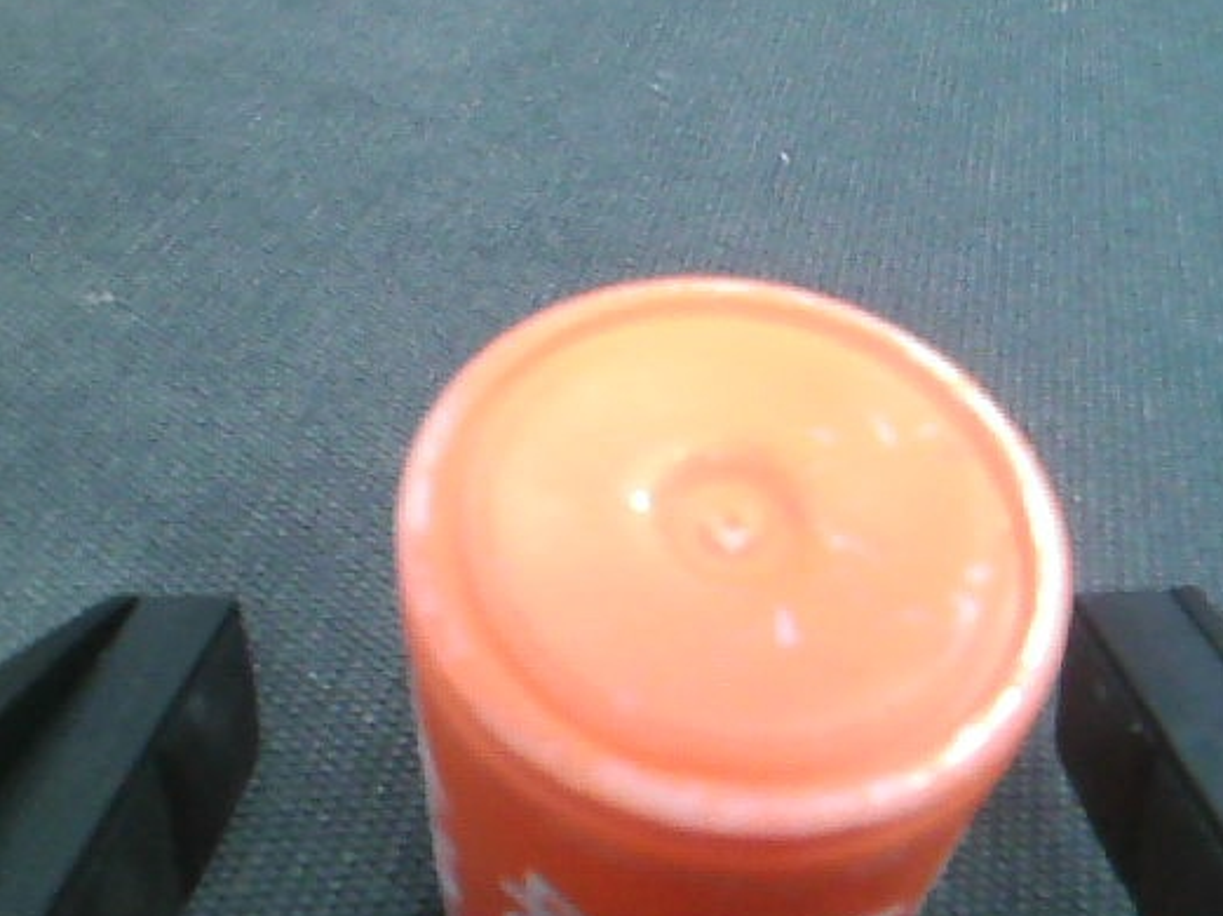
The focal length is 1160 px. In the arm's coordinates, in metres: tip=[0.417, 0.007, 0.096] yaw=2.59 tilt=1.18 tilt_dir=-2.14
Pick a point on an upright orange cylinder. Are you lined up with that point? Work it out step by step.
Upright orange cylinder: at (733, 553)
Spot straight below the gripper: (657, 626)
Gap right in the image ≈ 0.002 m
Gap up in the image ≈ -0.020 m (measured parallel to the ground, though from here the point appears above the landing spot)
Image right, in the arm's axes = (cos(yaw), sin(yaw)) = (cos(2.59), sin(2.59)) = (-0.852, 0.524)
Image up, in the arm's axes = (-sin(yaw), cos(yaw)) = (-0.524, -0.852)
Move = gap right · image right + gap up · image up = 0.002 · (-0.852, 0.524) + (-0.020) · (-0.524, -0.852) = (0.009, 0.018) m
New position = tip + move = (0.417, 0.007) + (0.009, 0.018) = (0.426, 0.025) m
Distance to move = √(0.009² + 0.018²) = 0.02012 m
Lined up (within 0.02 m)? 0.02012 ≥ 0.02, so no
